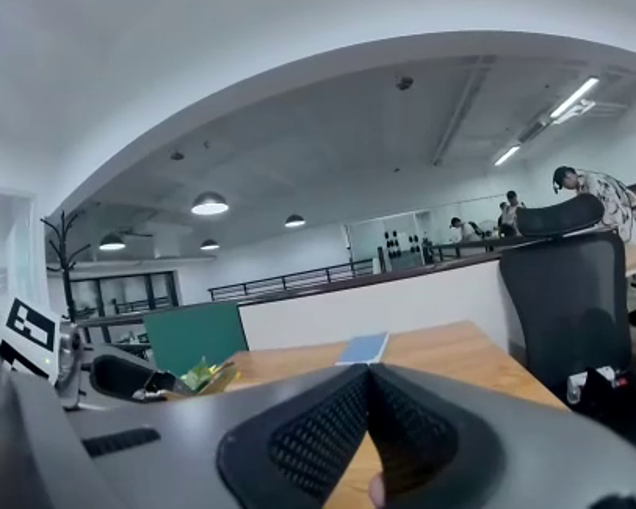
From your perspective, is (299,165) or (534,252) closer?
(534,252)

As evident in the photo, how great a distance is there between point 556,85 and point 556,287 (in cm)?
418.7

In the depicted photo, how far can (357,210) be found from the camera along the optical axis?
4760mm

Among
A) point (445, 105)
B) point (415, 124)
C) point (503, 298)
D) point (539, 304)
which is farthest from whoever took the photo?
point (415, 124)

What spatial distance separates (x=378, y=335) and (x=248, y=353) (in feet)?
1.873

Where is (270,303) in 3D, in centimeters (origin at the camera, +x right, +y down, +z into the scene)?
(-20.3, 20.3, 99.8)

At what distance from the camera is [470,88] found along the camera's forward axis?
8.364 feet

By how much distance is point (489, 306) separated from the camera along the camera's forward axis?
2.463ft

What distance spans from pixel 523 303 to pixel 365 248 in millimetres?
4095

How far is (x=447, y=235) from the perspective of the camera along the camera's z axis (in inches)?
168.05

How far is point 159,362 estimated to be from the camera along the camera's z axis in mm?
1209

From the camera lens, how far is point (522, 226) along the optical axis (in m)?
0.642

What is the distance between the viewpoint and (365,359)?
2.227ft

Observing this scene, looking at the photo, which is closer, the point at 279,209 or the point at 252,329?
the point at 252,329

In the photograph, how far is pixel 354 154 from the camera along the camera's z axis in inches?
177.34

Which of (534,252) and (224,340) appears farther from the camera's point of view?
(224,340)

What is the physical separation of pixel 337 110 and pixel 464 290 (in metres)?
3.299

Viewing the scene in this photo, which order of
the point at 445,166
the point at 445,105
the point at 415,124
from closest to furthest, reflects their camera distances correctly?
the point at 445,105 < the point at 415,124 < the point at 445,166

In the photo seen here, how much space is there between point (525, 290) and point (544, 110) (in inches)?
178.37

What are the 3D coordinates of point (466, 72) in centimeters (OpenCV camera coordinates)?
(190.3, -253.3, 232.3)

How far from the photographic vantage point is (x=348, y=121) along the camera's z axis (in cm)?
346.4

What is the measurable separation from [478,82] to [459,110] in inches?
27.89

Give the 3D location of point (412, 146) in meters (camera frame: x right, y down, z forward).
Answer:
(1.871, -2.238, 4.297)
